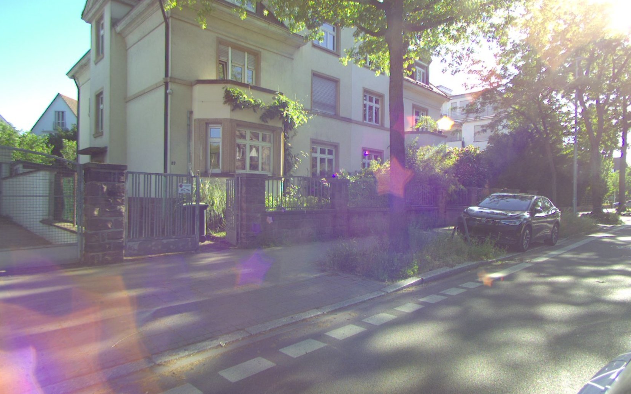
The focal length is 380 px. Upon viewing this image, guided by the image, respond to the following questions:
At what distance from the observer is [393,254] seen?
7860 mm

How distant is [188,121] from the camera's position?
43.5ft

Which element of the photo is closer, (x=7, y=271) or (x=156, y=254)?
(x=7, y=271)

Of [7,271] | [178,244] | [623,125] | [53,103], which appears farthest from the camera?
[53,103]

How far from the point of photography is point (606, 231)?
17563mm

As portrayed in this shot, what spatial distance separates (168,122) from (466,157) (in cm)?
1863

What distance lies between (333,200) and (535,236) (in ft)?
19.5

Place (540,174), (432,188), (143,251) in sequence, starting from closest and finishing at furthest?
1. (143,251)
2. (432,188)
3. (540,174)

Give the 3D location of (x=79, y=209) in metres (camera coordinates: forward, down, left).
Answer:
(6.66, 0.22, 4.31)

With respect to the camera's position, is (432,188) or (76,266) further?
(432,188)

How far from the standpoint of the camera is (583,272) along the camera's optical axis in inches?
308

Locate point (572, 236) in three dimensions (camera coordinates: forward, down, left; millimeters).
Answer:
(14980, 1445, -9796)

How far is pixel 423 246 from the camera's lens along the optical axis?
8.38 meters

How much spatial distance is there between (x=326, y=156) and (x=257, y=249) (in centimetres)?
1074

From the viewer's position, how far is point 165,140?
12912 millimetres

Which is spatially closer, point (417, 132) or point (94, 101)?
point (94, 101)

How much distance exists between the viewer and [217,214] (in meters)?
11.8

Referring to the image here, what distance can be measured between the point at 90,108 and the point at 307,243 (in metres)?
13.8

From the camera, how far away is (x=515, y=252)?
1056 centimetres

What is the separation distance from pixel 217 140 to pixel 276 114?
2637 millimetres

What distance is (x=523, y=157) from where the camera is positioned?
95.1 ft

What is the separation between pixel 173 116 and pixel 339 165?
8970 millimetres

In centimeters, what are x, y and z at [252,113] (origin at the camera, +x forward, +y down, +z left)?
(1385, -298, 234)
